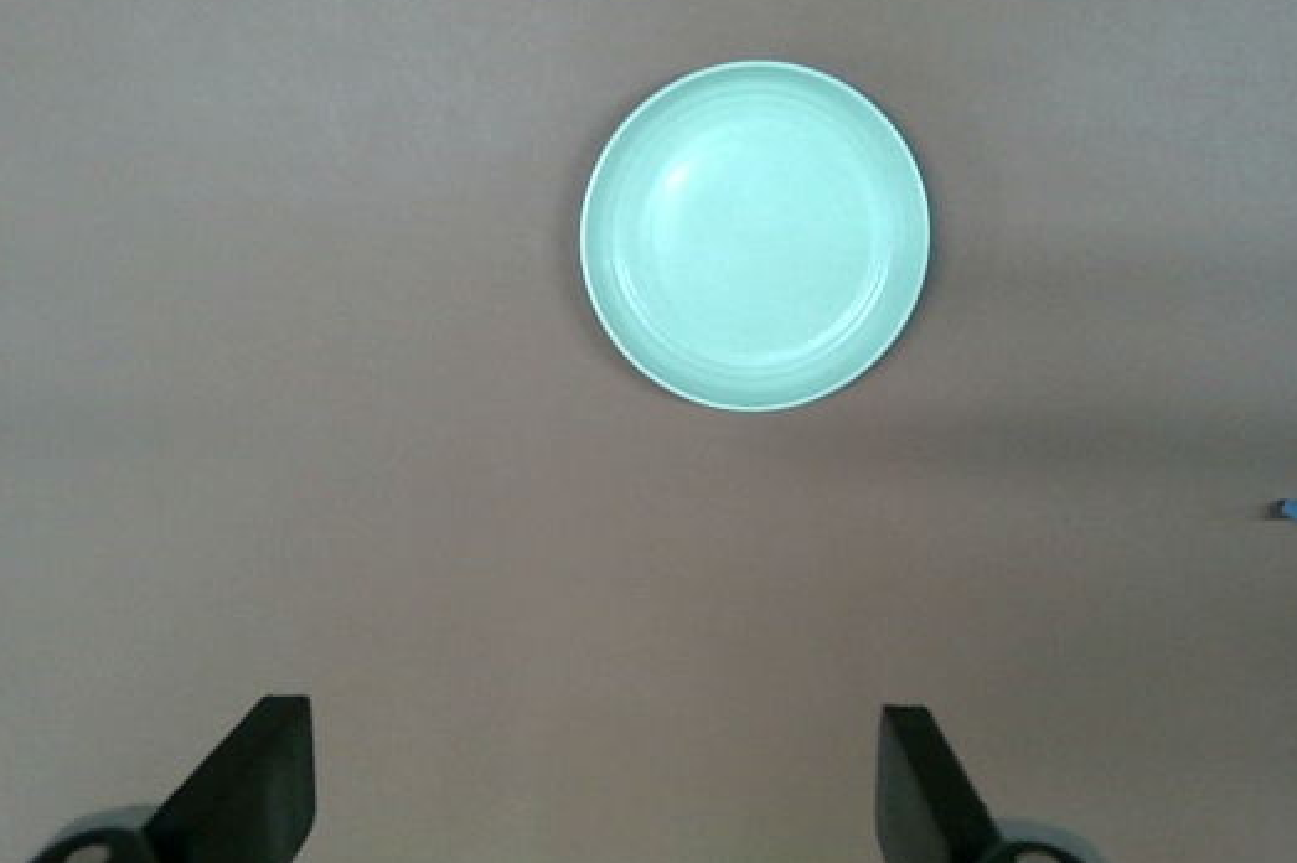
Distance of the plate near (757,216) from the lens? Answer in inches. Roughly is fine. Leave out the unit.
22
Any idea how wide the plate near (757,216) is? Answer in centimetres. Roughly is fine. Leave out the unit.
20
